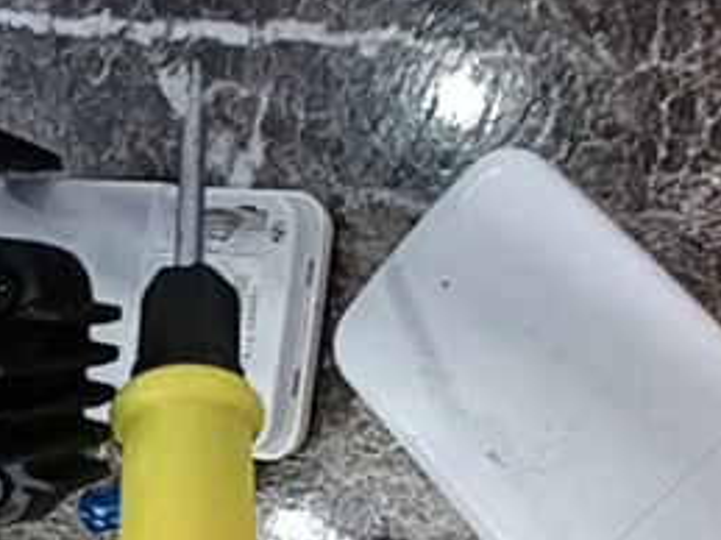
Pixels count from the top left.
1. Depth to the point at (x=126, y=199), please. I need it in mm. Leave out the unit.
206
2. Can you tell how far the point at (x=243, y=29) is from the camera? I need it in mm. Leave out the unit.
215
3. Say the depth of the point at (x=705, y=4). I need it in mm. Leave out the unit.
168
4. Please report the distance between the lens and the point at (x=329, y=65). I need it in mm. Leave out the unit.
204
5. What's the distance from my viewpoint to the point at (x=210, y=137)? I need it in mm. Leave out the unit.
216
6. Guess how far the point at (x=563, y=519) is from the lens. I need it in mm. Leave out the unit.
151
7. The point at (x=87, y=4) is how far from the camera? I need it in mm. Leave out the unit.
240
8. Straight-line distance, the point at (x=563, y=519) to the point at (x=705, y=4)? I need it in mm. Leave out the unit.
96
